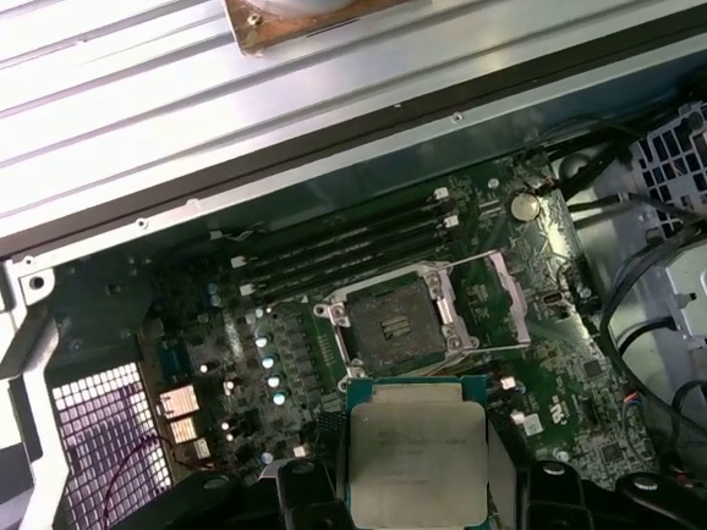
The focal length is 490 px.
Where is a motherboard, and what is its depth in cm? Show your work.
Pixel: (453, 274)
Edges: (166, 419), (581, 316)
Span in pixels = √((581 - 166)² + (419 - 316)²) = 428 px
True span ≈ 28.9 cm
Distance from the camera = focal length · true span / span in pixels = 490 · 28.9 / 428 = 33.1 cm
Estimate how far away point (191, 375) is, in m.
0.339
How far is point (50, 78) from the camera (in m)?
0.378
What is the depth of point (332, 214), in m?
0.347
